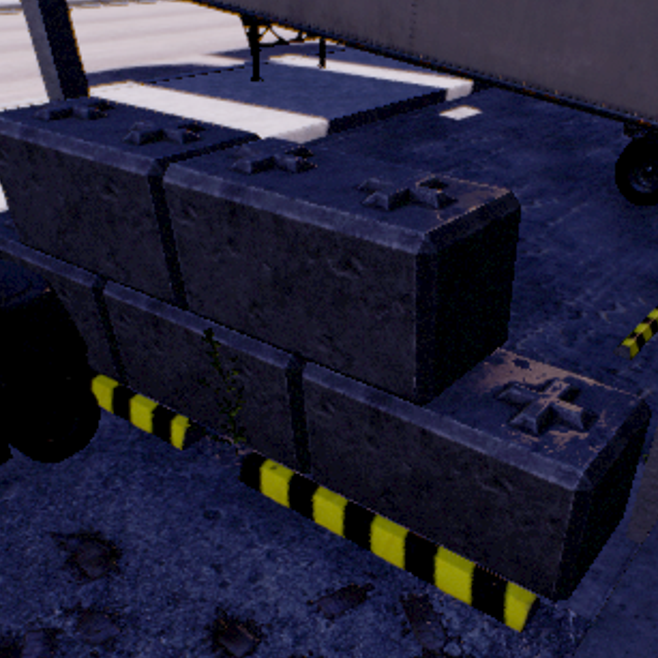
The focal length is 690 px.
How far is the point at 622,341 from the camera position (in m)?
7.60

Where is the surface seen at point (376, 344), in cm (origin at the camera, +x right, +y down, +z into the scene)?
(28, 10, 382)

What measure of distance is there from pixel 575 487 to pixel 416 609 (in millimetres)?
1148

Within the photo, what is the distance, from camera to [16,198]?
5.85 metres

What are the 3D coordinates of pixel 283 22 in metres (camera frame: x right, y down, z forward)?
(-0.73, -5.94, 15.41)

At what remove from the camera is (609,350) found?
7.66 metres

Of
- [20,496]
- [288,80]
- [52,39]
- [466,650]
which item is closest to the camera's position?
[466,650]

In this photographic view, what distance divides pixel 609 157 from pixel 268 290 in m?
11.9

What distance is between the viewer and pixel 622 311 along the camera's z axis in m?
8.46

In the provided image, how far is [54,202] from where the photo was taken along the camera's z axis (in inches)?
216

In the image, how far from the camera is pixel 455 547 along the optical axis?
4.02m

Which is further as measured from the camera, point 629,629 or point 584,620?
point 584,620

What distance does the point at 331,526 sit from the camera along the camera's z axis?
423 cm

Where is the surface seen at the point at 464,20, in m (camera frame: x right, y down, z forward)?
(2.43, -5.15, 12.70)

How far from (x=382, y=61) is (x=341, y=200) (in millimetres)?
16454

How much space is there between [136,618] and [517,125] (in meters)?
14.3

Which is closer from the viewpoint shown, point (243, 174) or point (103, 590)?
point (103, 590)

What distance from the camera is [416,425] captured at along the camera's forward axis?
385 centimetres

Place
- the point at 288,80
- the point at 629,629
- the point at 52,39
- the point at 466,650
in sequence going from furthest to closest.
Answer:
the point at 288,80, the point at 52,39, the point at 466,650, the point at 629,629

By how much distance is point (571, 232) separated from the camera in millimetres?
10618

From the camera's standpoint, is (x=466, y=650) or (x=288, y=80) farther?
(x=288, y=80)

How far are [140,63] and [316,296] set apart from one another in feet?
59.9

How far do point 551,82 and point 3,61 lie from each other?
589 inches
